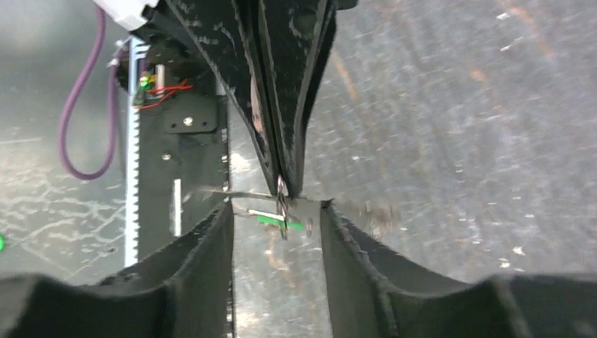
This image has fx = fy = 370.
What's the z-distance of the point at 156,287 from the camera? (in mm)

64 mm

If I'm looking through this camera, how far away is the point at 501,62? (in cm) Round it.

50 cm

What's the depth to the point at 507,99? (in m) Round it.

0.49 m

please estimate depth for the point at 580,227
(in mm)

468 mm

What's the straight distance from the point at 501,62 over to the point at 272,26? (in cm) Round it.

50 cm

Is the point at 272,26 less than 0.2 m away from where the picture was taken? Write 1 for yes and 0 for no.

1

